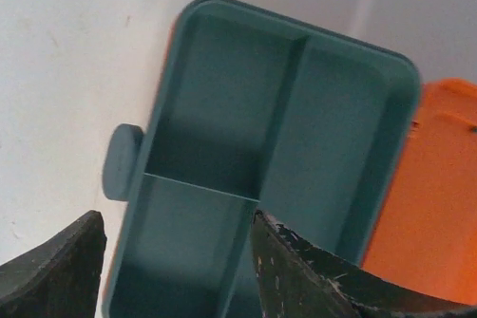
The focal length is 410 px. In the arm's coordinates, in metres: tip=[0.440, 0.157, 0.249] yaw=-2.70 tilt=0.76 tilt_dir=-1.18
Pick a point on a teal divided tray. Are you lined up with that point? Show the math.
Teal divided tray: pixel (288, 102)
Going straight down, the gripper lands at: (170, 177)
Offset right in the image ≈ 0.073 m
Offset up in the image ≈ 0.046 m
Image right, in the arm's axes = (cos(yaw), sin(yaw)) = (cos(-2.70), sin(-2.70)) = (-0.904, -0.427)
Image up, in the arm's axes = (-sin(yaw), cos(yaw)) = (0.427, -0.904)
Move = offset right * image right + offset up * image up = 0.073 * (-0.904, -0.427) + 0.046 * (0.427, -0.904) = (-0.046, -0.073) m
Target = tip + move = (0.440, 0.157) + (-0.046, -0.073) = (0.394, 0.084) m
Length of the move = sqrt((-0.046)^2 + (-0.073)^2) = 0.086 m
Lined up (within 0.02 m)? 0.086 >= 0.02, so no
